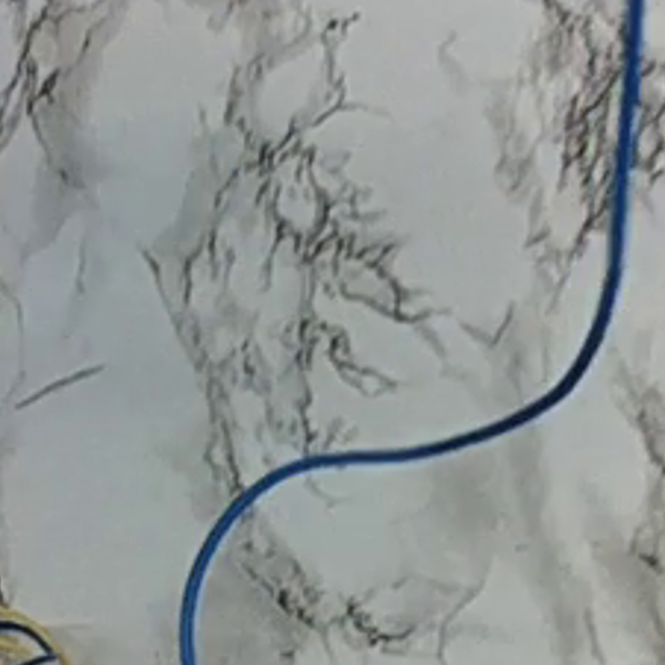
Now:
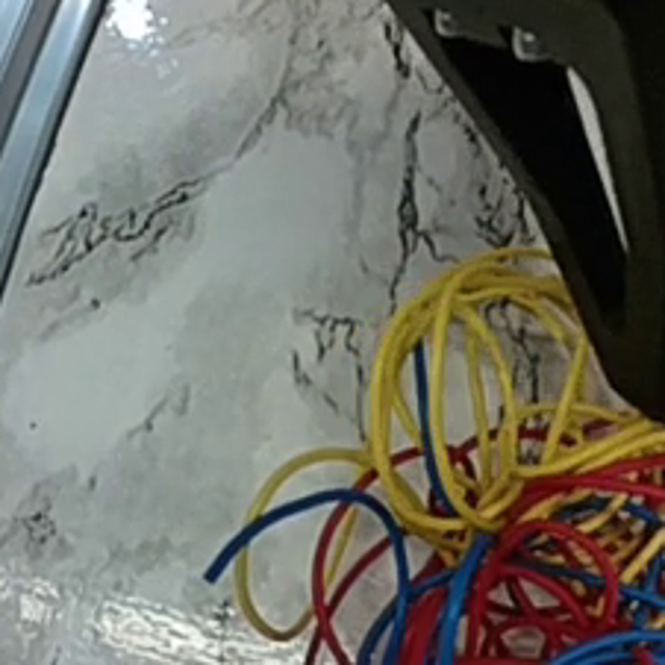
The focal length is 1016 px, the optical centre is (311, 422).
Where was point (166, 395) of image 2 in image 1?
out of view
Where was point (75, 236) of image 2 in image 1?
out of view
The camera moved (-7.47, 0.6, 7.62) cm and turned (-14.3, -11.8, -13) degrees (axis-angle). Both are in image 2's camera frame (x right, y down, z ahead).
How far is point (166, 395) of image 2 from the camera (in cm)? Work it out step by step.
Same point in image 1: out of view, so can't triangulate
Estimated depth ≈ 20.7 cm
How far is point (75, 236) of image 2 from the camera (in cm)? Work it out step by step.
Same point in image 1: out of view, so can't triangulate
Estimated depth ≈ 21.7 cm
